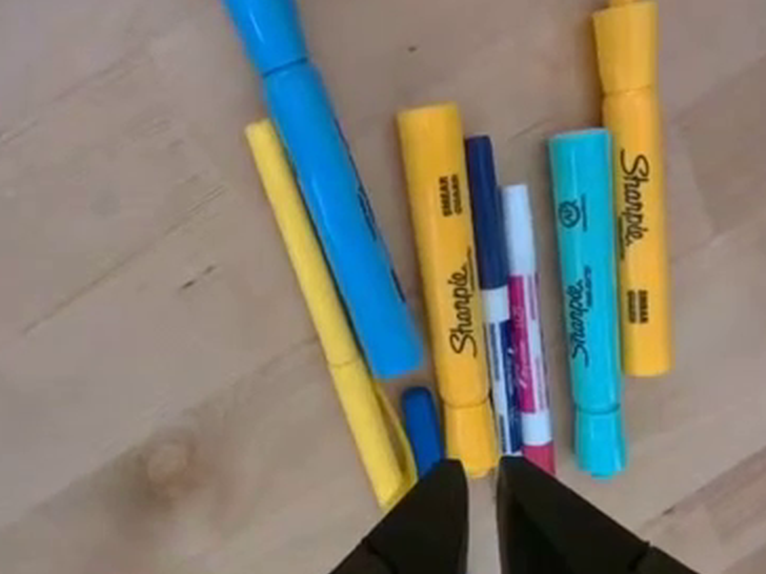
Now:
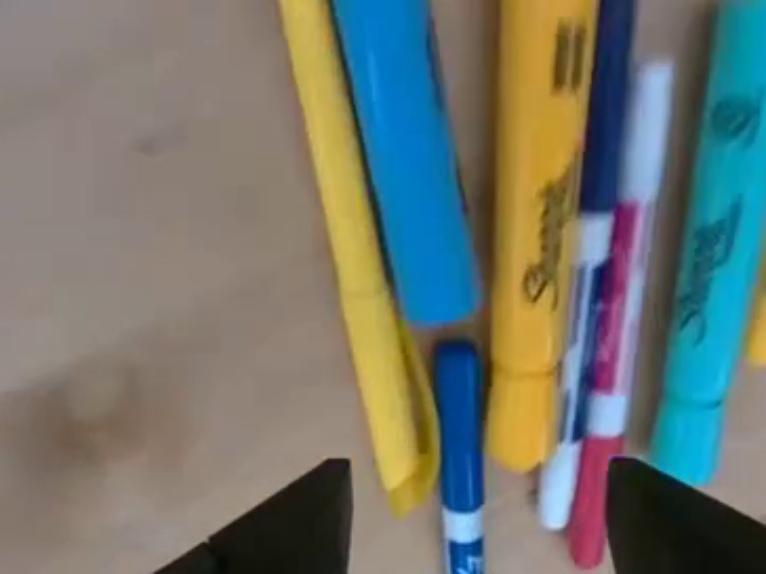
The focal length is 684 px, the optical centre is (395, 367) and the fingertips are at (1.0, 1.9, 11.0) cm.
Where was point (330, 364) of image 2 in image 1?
[327, 416]
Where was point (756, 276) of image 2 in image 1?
[616, 315]
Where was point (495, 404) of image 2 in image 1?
[449, 430]
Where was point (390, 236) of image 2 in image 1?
[356, 322]
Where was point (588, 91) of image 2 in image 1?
[469, 211]
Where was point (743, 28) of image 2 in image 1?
[564, 159]
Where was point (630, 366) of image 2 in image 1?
[543, 390]
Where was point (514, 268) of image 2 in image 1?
[442, 331]
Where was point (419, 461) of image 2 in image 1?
[402, 479]
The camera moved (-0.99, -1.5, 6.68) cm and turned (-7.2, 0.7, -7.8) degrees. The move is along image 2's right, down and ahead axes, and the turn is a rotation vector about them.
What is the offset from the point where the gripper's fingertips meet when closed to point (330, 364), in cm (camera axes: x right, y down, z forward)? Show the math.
In image 1: (327, 416)
Lens distortion: small
Without the rotation = (327, 416) rotated by (7.2, -0.7, 7.8) degrees = (318, 320)
Shift in y = 320 − 364 = -44 px
Pixels from centre = 320 − 367 = -47 px
Depth = (focal length × move down − pixels from centre × move ahead) ÷ shift = (684 × (-1.5) − (-47) × 6.68) ÷ (-44) = (-1026 − (-313.96)) ÷ (-44) = -712.04 ÷ (-44) = 16.2 cm
Right of the camera = (x − centre x) × depth ÷ focal length = (330 − 395) × 16.2 ÷ 684 = -1.5 cm
Down from the camera = (y − centre y) × depth ÷ focal length = (364 − 367) × 16.2 ÷ 684 = -0.1 cm
From the fingertips = (right, down, depth) − fingertips = (-1.5, -0.1, 16.2) − (1.0, 1.9, 11.0) = (-2.5, -2.0, 5.2) cm
Would closing now pinch that exact spot? no
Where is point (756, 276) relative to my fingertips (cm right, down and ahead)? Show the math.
In image 1: (616, 315)
Lens distortion: small
Without the rotation = (616, 315) rotated by (7.2, -0.7, 7.8) degrees = (621, 258)
Shift in x = 621 − 756 = -135 px
Pixels from centre = 621 − 395 = 226 px
Depth = (focal length × move right − pixels from centre × move ahead) ÷ shift = (684 × (-0.99) − 226 × 6.68) ÷ (-135) = (-677.16 − 1509.68) ÷ (-135) = -2186.84 ÷ (-135) = 16.2 cm
Right of the camera = (x − centre x) × depth ÷ focal length = (756 − 395) × 16.2 ÷ 684 = 8.5 cm
Down from the camera = (y − centre y) × depth ÷ focal length = (276 − 367) × 16.2 ÷ 684 = -2.2 cm
From the fingertips = (right, down, depth) − fingertips = (8.5, -2.2, 16.2) − (1.0, 1.9, 11.0) = (7.5, -4.1, 5.2) cm
Would closing now pinch that exact spot? no
